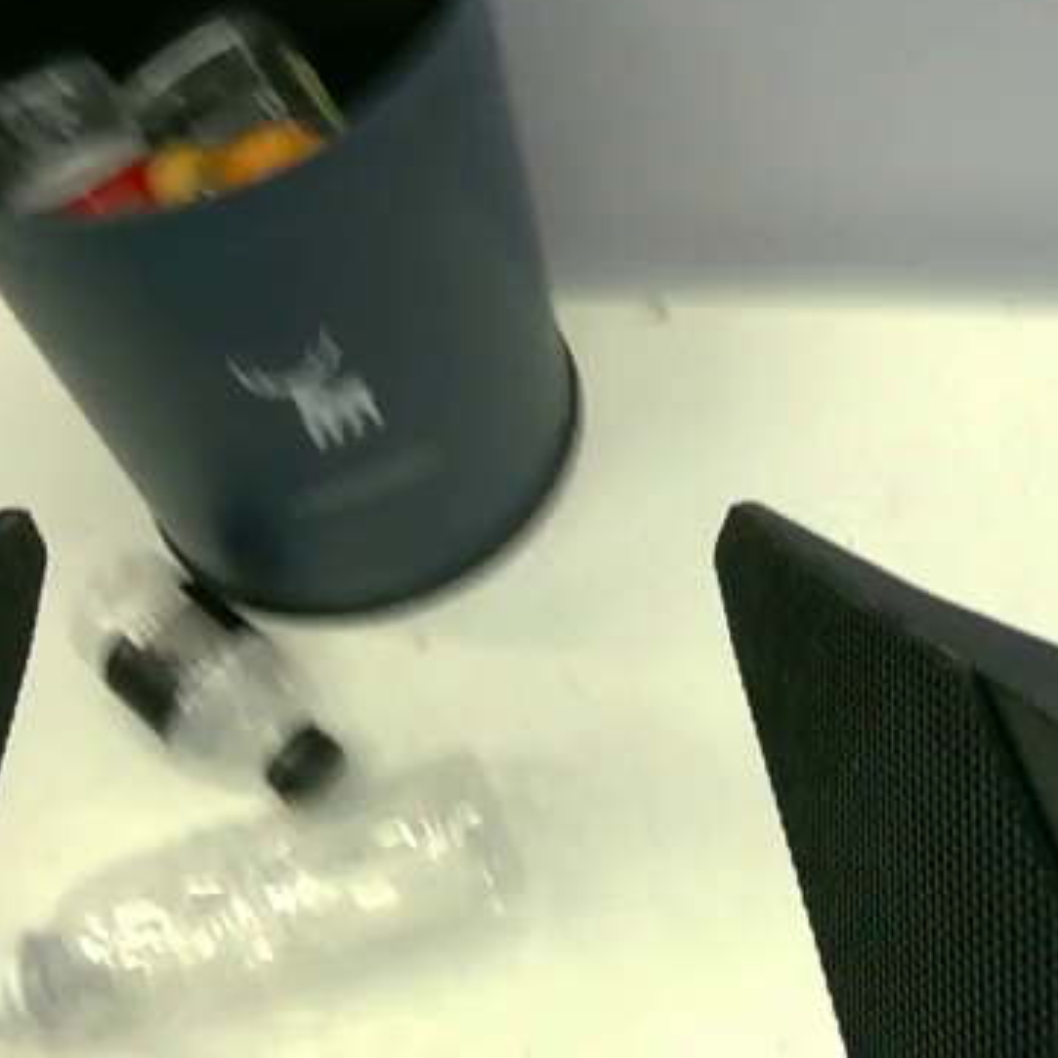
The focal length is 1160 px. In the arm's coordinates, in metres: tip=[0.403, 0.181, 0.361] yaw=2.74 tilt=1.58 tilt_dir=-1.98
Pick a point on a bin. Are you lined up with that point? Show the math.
Bin: at (279, 326)
Spot straight below the gripper: (621, 1039)
Error right in the image ≈ -0.072 m
Error up in the image ≈ 0.180 m
Image right, in the arm's axes = (cos(yaw), sin(yaw)) = (cos(2.74), sin(2.74)) = (-0.920, 0.391)
Image up, in the arm's axes = (-sin(yaw), cos(yaw)) = (-0.391, -0.920)
Move = error right × image right + error up × image up = -0.072 × (-0.920, 0.391) + 0.180 × (-0.391, -0.920) = (-0.004, -0.194) m
Goal = tip + move = (0.403, 0.181) + (-0.004, -0.194) = (0.399, -0.013) m
Length of the move = √((-0.004)² + (-0.194)²) = 0.194 m
Lined up (within 0.02 m)? 0.194 ≥ 0.02, so no
